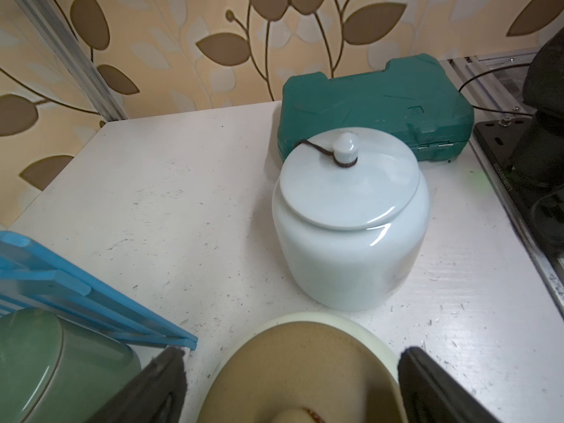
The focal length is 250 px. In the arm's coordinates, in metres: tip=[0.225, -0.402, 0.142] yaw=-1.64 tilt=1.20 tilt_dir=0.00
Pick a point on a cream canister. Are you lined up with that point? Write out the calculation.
Cream canister: at (297, 386)
Going straight down, the gripper lands at: (302, 371)
Offset right in the image ≈ -0.003 m
Offset up in the image ≈ -0.006 m
Image right, in the arm's axes = (cos(yaw), sin(yaw)) = (cos(-1.64), sin(-1.64)) = (-0.069, -0.998)
Image up, in the arm's axes = (-sin(yaw), cos(yaw)) = (0.998, -0.069)
Move = offset right × image right + offset up × image up = -0.003 × (-0.069, -0.998) + (-0.006) × (0.998, -0.069) = (-0.006, 0.003) m
New position = tip + move = (0.225, -0.402) + (-0.006, 0.003) = (0.219, -0.399) m
Distance to move = √((-0.006)² + 0.003²) = 0.007 m
Lined up (within 0.02 m)? 0.007 < 0.02, so yes
